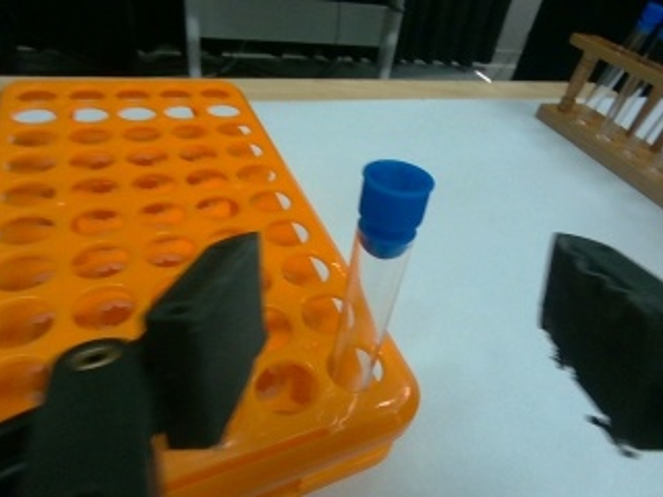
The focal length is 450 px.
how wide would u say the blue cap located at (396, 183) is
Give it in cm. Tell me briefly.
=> In reality, the blue cap located at (396, 183) is 1.4cm wide.
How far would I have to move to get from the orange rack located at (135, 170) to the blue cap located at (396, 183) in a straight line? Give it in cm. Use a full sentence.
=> As the crow flies, the orange rack located at (135, 170) to the blue cap located at (396, 183) is 14.5cm.
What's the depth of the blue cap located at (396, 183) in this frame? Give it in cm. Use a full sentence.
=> The camera sees the blue cap located at (396, 183) at a depth of 10.4cm.
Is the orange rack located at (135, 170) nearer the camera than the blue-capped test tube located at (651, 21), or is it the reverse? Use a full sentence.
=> The orange rack located at (135, 170) and the blue-capped test tube located at (651, 21) differ in depth, and the closer of them is the orange rack.
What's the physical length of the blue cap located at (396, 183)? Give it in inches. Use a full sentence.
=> Measured along its longest side, the blue cap located at (396, 183) is about 0.9in.
